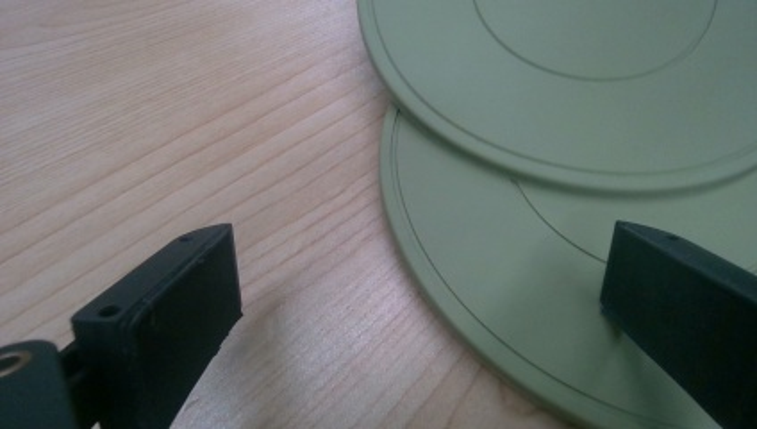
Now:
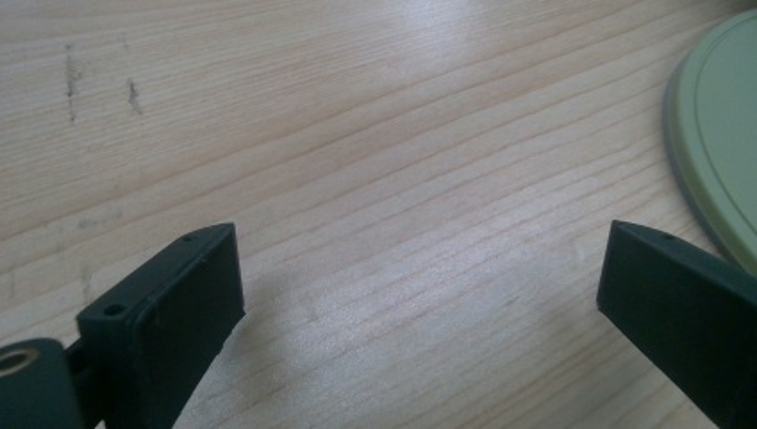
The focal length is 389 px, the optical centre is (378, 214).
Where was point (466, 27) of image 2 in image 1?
[196, 90]
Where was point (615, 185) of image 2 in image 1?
[329, 236]
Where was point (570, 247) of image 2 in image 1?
[272, 319]
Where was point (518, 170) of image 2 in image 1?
hidden
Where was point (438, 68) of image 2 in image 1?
[158, 142]
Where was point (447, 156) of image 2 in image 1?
[153, 241]
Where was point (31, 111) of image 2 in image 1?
out of view
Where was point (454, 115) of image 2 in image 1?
[168, 192]
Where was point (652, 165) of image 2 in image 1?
[370, 205]
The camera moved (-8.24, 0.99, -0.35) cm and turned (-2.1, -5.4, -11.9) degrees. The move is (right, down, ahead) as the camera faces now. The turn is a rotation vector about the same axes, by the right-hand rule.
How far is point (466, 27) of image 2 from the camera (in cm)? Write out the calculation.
Same point in image 1: (196, 90)
Lens distortion: small
Without the rotation = (196, 90) rotated by (2.1, 5.4, 11.9) degrees = (266, 48)
Disparity in x = 266 - 466 = -200 px
Pixels from centre = 266 - 378 = -112 px
Depth = (focal length * move right - pixels from centre * move ahead) / disparity = (389 * (-8.24) - (-112) * (-0.35)) / (-200) = (-3205.36 - 39.2) / (-200) = -3244.56 / (-200) = 16.2 cm
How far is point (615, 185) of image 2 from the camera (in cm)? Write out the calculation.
Same point in image 1: (329, 236)
Lens distortion: small
Without the rotation = (329, 236) rotated by (2.1, 5.4, 11.9) degrees = (364, 215)
Disparity in x = 364 - 615 = -251 px
Pixels from centre = 364 - 378 = -14 px
Depth = (focal length * move right - pixels from centre * move ahead) / disparity = (389 * (-8.24) - (-14) * (-0.35)) / (-251) = (-3205.36 - 4.9) / (-251) = -3210.26 / (-251) = 12.8 cm
